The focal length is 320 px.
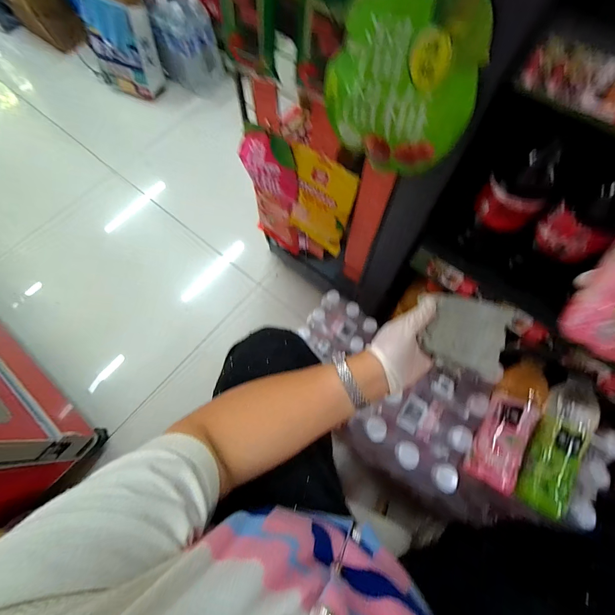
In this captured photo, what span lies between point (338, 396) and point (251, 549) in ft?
0.528

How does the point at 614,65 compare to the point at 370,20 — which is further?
the point at 370,20

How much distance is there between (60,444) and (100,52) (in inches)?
59.23

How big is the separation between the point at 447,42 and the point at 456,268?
0.348 metres

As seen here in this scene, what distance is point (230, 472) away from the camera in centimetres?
35.4

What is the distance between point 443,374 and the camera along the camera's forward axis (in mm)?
507

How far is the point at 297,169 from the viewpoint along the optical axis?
0.581 meters

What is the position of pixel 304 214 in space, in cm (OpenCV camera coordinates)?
(-0.6, -19.1, 64.9)

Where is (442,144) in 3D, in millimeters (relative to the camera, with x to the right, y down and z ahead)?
(146, -176, 340)

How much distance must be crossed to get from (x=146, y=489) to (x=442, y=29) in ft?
1.503

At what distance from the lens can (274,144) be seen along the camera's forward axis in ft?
1.864

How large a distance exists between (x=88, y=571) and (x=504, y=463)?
0.467m

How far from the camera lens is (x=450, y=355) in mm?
392

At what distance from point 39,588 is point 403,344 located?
13.23 inches

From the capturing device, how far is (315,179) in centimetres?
57.1

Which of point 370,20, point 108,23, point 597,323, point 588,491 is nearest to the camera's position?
point 597,323

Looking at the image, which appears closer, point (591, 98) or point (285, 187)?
point (591, 98)

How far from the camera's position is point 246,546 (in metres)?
0.273

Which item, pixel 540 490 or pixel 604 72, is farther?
pixel 540 490

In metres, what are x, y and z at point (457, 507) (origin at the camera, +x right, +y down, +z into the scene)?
(0.283, 0.379, 0.598)

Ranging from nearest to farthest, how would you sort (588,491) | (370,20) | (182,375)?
1. (370,20)
2. (588,491)
3. (182,375)

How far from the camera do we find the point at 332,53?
13.79 inches

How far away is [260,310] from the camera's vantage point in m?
1.061
